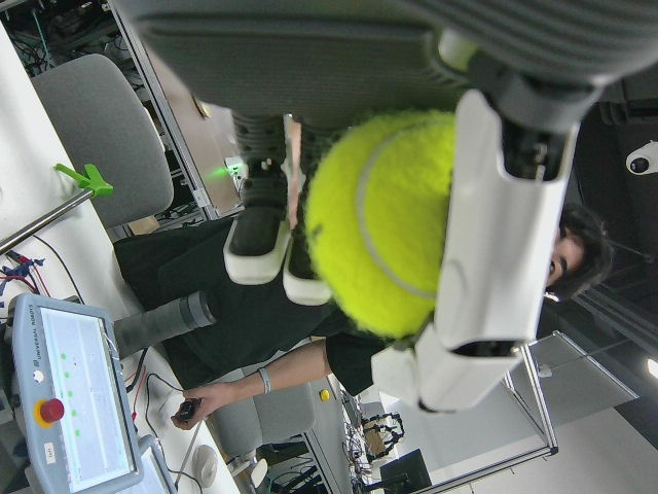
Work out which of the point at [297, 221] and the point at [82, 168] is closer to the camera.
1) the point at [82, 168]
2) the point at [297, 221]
2)
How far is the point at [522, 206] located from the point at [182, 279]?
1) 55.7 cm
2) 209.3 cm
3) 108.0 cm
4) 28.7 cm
3)
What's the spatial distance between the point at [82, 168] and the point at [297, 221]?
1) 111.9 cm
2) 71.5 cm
1)
